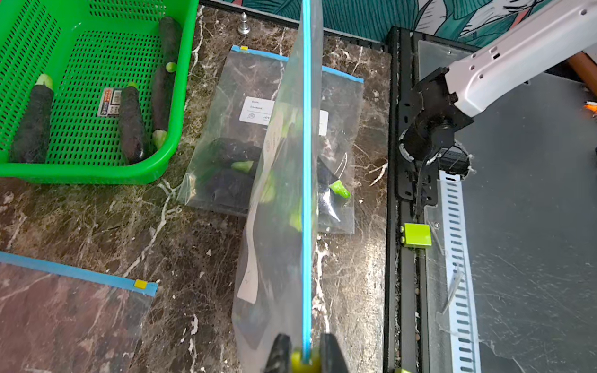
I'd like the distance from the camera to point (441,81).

0.422 meters

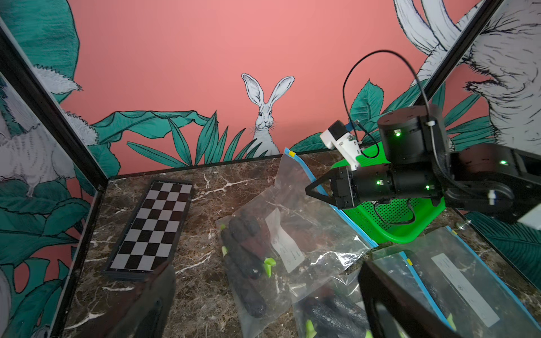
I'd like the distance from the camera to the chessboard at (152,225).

0.474 meters

